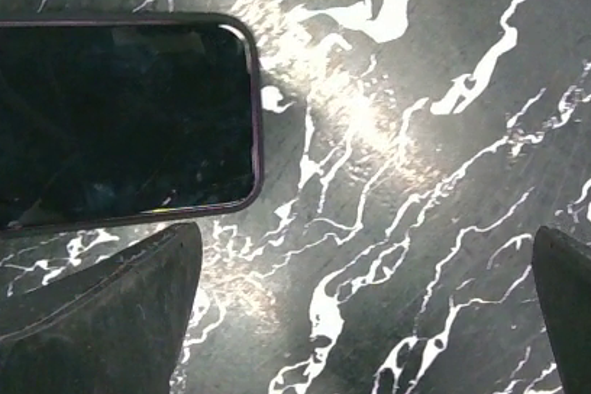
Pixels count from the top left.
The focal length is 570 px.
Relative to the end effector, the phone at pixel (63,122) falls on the left.
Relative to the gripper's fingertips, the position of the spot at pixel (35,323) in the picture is lower.
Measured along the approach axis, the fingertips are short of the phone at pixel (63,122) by 5.5 cm.
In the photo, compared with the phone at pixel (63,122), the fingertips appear lower.
